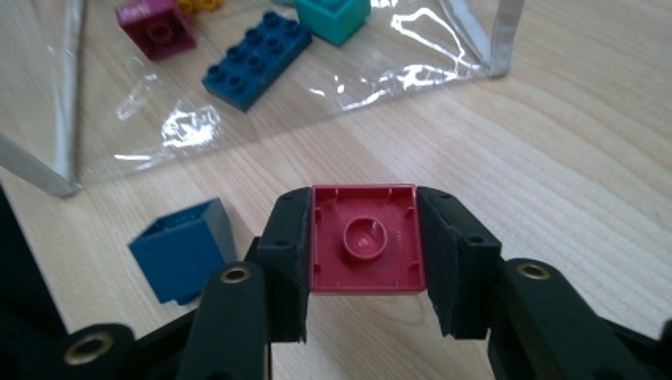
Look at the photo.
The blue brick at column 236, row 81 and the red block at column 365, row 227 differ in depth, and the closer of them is the red block.
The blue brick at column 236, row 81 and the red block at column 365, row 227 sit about 13.3 cm from each other.
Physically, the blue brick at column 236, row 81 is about 6.4 cm in length.
